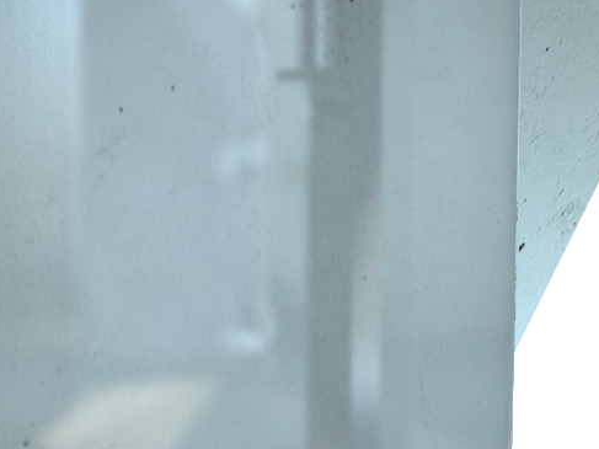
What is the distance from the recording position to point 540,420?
1.59 meters

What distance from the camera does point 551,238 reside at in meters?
1.54

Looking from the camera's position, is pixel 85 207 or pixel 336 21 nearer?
pixel 85 207

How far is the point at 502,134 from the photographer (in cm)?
162

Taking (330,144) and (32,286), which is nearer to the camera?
(32,286)

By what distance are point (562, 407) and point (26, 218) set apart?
0.78 m

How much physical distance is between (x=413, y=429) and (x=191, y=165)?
0.52 m

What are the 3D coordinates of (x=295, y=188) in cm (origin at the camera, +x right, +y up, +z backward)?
(0, 5, -151)

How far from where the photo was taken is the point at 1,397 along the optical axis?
1.40 metres

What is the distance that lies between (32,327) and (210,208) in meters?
0.28

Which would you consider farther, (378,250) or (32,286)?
(378,250)

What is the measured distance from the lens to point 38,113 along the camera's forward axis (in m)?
1.39

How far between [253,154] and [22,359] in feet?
1.32

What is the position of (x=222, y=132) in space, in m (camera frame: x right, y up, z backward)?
(-0.10, 0.12, -1.47)

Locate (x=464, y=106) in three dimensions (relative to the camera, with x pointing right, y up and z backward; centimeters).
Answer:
(24, 17, -159)

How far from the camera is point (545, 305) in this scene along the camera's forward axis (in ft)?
5.14

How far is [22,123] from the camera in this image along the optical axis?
138 centimetres

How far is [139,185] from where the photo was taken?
144cm

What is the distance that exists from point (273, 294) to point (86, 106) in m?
0.36

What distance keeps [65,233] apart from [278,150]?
31 centimetres

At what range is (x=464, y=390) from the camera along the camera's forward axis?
5.37 ft
